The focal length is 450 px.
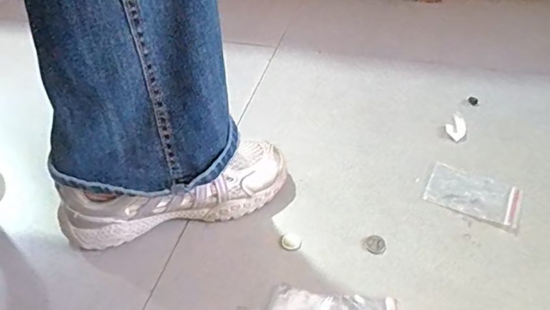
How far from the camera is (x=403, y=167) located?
0.522m

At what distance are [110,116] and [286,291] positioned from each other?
22.6 cm

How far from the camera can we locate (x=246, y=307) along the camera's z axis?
424 millimetres

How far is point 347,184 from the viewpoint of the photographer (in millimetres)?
513

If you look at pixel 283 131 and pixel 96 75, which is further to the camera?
pixel 283 131

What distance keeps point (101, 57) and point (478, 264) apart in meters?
0.385

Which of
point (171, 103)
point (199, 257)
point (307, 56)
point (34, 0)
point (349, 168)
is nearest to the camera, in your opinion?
point (34, 0)

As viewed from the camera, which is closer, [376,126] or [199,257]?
[199,257]

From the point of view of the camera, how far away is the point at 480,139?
0.541m

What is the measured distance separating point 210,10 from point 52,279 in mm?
319

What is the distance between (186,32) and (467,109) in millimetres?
395

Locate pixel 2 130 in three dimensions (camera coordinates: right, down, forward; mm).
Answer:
(-435, -39, 716)

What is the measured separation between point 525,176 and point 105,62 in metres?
0.448

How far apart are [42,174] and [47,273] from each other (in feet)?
0.969

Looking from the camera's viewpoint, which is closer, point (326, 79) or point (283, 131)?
point (283, 131)

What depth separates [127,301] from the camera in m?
0.438

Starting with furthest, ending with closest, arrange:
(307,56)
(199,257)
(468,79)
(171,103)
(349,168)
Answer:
1. (307,56)
2. (468,79)
3. (349,168)
4. (199,257)
5. (171,103)

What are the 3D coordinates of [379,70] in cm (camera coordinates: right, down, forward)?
(15.6, -12.5, 66.5)

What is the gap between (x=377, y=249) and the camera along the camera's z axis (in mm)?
452

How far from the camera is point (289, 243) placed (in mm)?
465

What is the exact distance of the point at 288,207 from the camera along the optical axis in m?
0.496

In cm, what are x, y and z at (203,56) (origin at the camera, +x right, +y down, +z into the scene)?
(-5.7, -7.8, 35.7)

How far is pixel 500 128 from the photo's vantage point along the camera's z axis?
548mm
